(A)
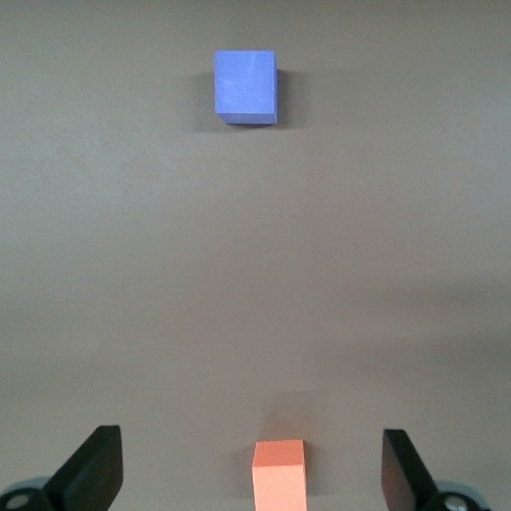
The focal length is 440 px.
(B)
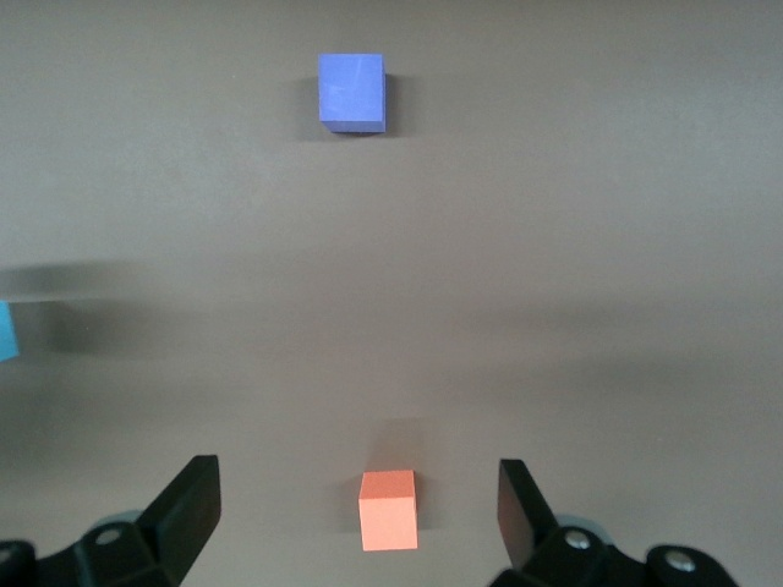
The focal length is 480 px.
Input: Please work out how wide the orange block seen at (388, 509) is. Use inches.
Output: 2.5 inches
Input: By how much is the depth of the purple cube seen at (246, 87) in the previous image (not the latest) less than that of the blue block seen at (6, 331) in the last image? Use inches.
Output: 4.0 inches
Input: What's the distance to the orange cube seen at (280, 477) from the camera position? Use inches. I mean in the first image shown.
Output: 20.2 inches
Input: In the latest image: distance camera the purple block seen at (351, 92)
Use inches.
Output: 17.3 inches
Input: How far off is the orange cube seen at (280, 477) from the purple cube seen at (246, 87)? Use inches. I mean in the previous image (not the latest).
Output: 16.9 inches
